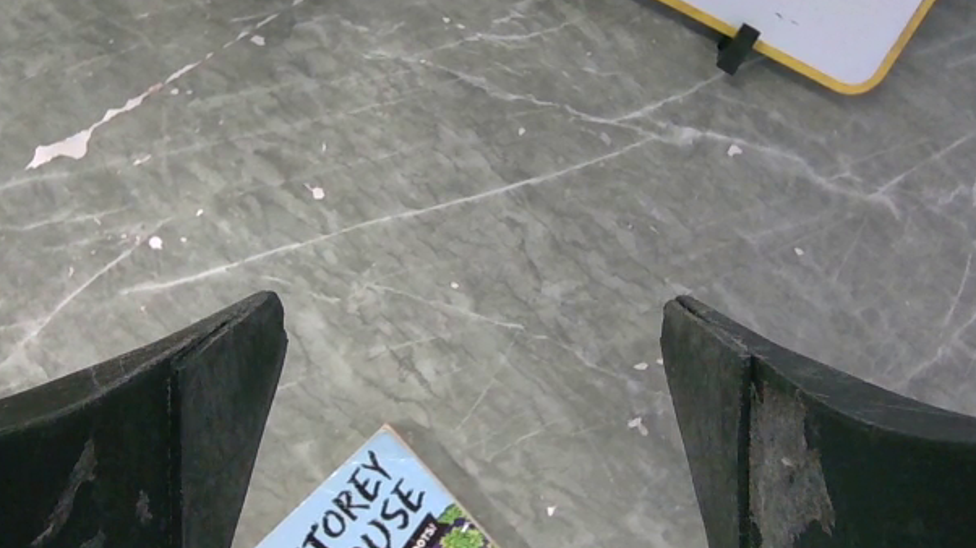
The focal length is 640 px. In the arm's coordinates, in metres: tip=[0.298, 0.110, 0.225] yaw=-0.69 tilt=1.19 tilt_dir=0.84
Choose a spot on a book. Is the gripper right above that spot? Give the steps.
Book: at (381, 547)
Going straight down, the gripper lands at: (453, 376)
Offset right in the picture ≈ -0.034 m
Offset up in the picture ≈ -0.083 m
Picture right, in the arm's axes = (cos(yaw), sin(yaw)) = (cos(-0.69), sin(-0.69)) = (0.771, -0.637)
Picture up, in the arm's axes = (-sin(yaw), cos(yaw)) = (0.637, 0.771)
Move = offset right × picture right + offset up × picture up = -0.034 × (0.771, -0.637) + (-0.083) × (0.637, 0.771) = (-0.079, -0.042) m
Goal = tip + move = (0.298, 0.110) + (-0.079, -0.042) = (0.219, 0.068) m
Distance to move = √((-0.079)² + (-0.042)²) = 0.089 m
Lined up (within 0.02 m)? 0.089 ≥ 0.02, so no
